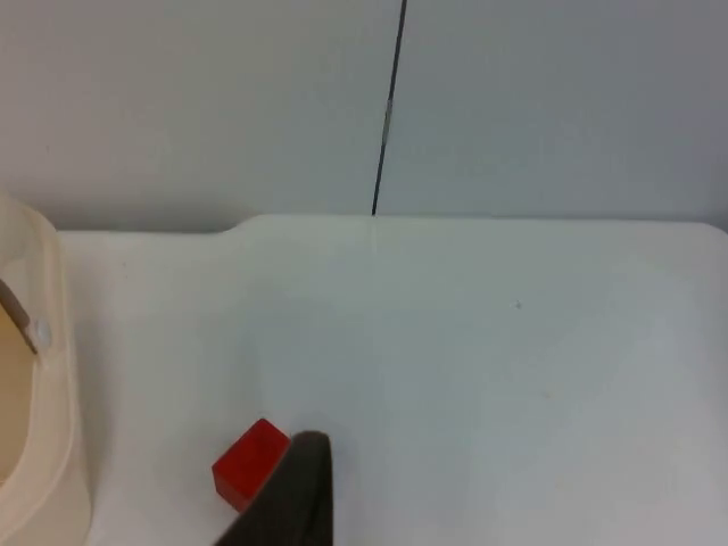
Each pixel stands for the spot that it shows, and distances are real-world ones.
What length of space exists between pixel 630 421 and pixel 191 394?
1.171ft

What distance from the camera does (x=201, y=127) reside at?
0.595m

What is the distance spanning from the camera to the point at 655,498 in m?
0.533

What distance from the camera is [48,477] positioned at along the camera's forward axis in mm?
368

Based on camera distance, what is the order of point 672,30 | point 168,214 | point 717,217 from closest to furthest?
point 672,30, point 168,214, point 717,217

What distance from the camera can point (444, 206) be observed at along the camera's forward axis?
69.1 cm

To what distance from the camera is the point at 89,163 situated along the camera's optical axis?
2.031ft

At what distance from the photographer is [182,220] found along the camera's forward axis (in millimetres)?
684

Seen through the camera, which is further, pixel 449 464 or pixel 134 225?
pixel 134 225

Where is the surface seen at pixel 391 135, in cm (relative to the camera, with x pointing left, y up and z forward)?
(-2.6, 13.9, 61.5)

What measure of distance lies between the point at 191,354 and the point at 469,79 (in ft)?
1.057

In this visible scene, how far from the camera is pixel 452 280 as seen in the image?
650mm

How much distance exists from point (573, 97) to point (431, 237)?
18.1 centimetres

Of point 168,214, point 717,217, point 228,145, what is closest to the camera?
point 228,145

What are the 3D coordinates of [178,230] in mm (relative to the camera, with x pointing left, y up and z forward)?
(184, 62, 694)

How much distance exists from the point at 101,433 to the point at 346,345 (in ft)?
0.670

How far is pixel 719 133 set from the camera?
63.9 centimetres

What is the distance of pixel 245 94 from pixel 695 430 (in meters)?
0.461

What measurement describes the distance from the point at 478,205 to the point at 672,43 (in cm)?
21.9

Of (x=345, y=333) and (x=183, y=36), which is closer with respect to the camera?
(x=183, y=36)

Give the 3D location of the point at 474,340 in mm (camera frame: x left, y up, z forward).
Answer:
(-99, -42, 609)

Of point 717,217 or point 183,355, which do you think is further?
point 717,217

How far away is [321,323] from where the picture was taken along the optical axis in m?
0.606
